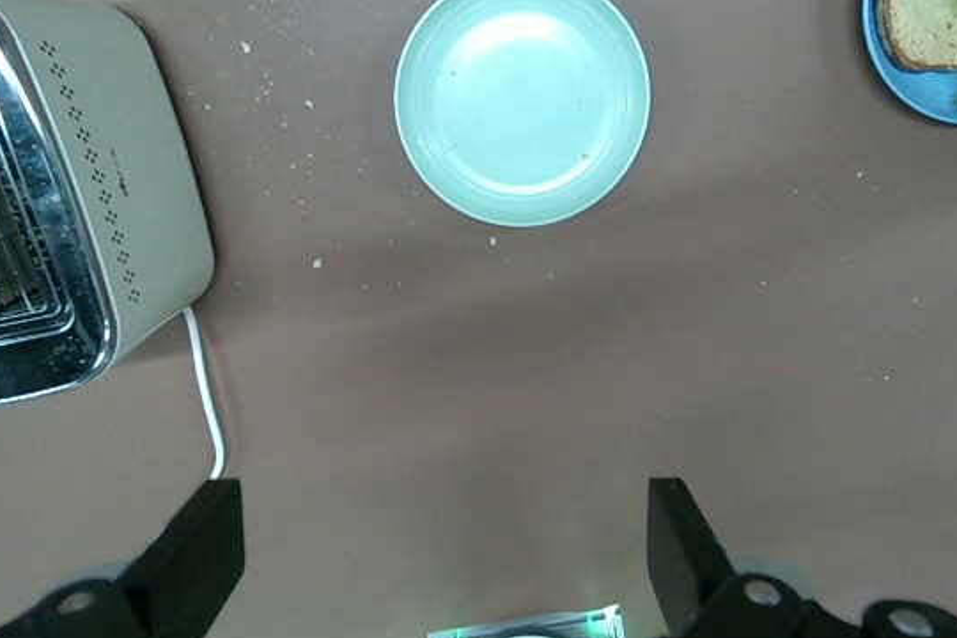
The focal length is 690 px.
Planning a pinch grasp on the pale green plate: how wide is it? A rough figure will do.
20 cm
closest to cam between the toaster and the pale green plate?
the toaster
